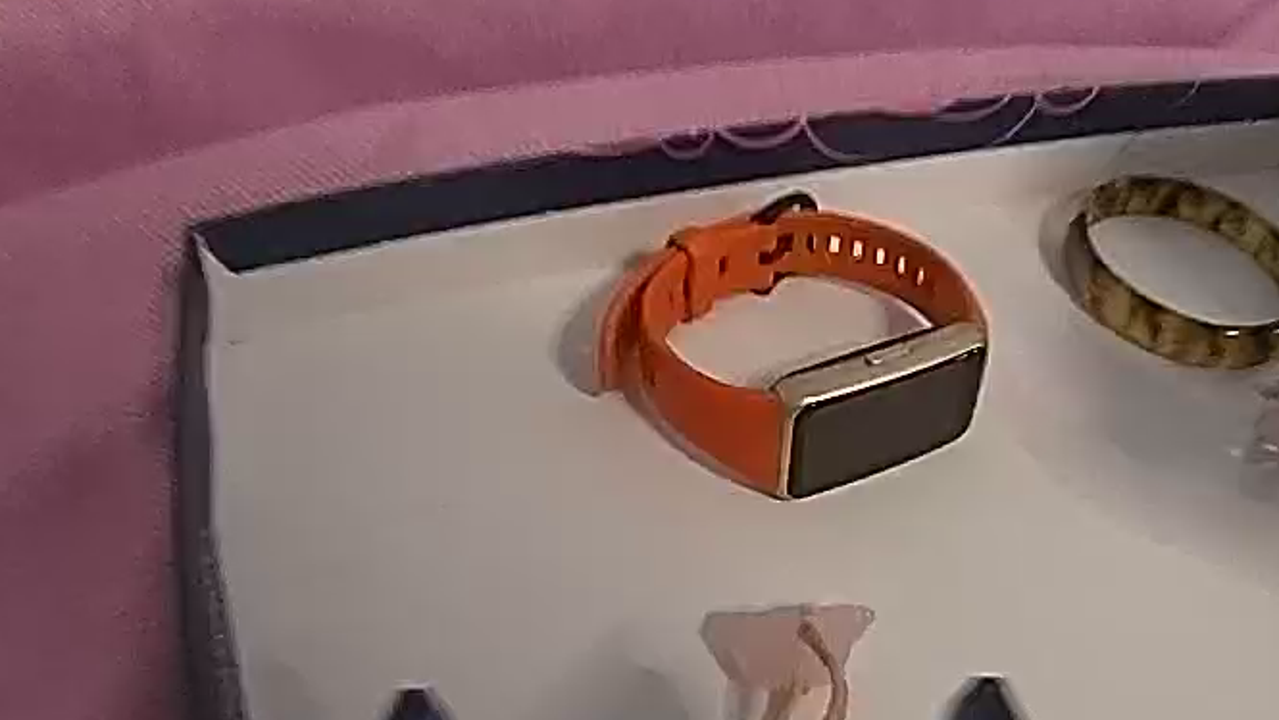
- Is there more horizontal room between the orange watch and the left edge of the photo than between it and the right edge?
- yes
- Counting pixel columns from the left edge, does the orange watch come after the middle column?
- yes
